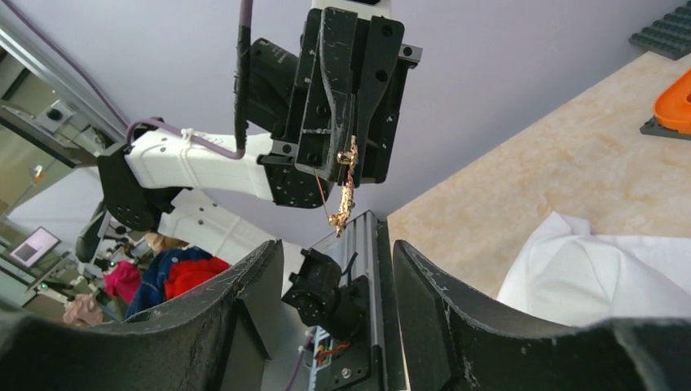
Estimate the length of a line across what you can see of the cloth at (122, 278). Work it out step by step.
Physical span ≈ 25.6 cm
Edges: (114, 295), (130, 263)
Apparent span = √((130 - 114)² + (295 - 263)²) = 36 px
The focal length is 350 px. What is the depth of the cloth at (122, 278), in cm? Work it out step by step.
Depth = focal length · physical span / apparent span = 350 · 25.6 / 36 = 248.9 cm
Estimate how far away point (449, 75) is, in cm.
66.5
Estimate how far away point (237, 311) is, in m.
0.084
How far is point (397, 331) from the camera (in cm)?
51.6
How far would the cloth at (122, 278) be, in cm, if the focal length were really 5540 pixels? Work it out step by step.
Depth = focal length · physical span / apparent span = 5540 · 25.6 / 36 = 3939.6 cm
